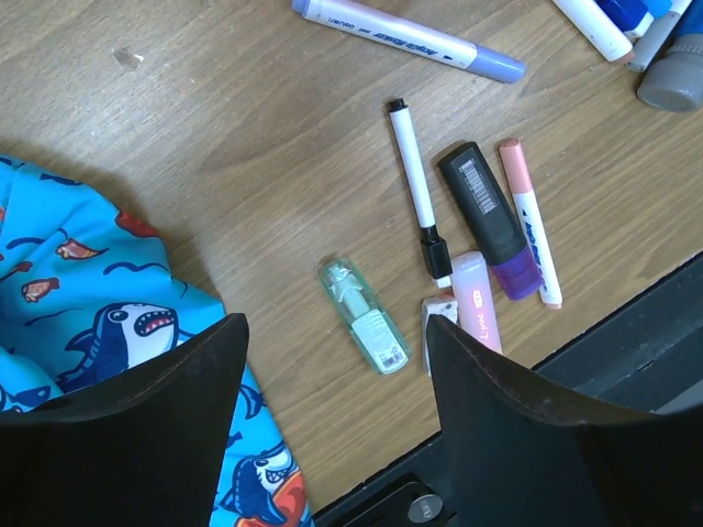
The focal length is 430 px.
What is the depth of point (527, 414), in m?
0.065
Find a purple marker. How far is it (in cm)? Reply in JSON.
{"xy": [357, 19], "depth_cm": 19.6}
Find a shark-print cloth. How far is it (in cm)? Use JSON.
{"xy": [93, 304], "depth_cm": 19.9}
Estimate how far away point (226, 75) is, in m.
0.201
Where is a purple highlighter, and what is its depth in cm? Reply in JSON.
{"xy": [481, 202], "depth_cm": 24.4}
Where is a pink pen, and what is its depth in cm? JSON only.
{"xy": [469, 279], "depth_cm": 26.4}
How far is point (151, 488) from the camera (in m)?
0.079
